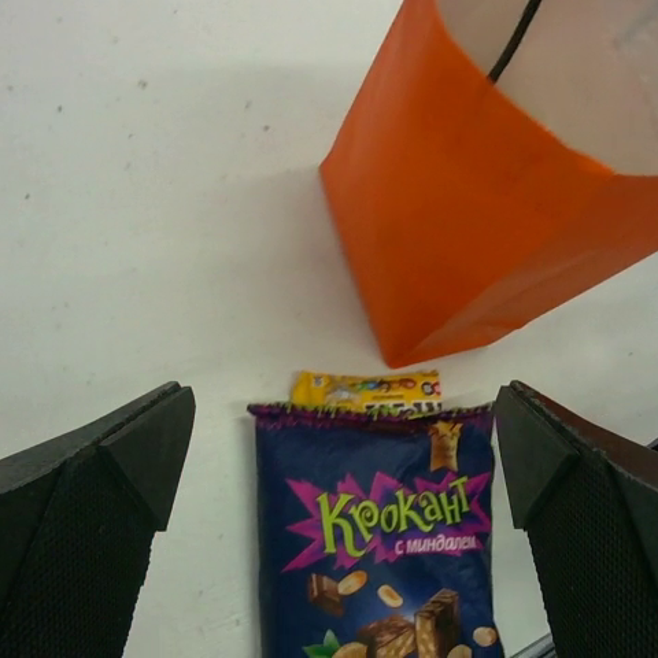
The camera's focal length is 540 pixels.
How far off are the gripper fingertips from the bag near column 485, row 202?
0.175 m
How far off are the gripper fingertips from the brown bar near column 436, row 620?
0.268 m
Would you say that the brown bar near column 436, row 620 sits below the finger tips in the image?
yes
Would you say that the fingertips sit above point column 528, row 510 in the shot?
yes
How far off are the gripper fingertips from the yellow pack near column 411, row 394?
0.290 m
